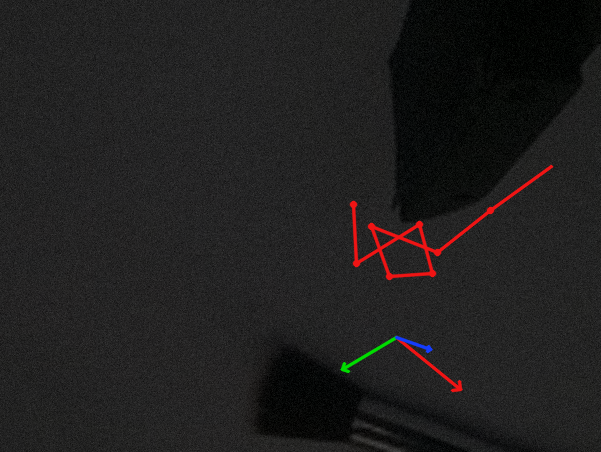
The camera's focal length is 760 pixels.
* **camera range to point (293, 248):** 20.8 centimeters
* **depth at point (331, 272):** 20.8 centimeters
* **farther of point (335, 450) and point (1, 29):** Point (335, 450)
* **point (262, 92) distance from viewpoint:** 18.4 centimeters
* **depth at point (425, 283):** 19.9 centimeters
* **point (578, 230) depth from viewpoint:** 17.6 centimeters
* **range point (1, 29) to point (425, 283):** 13.4 centimeters
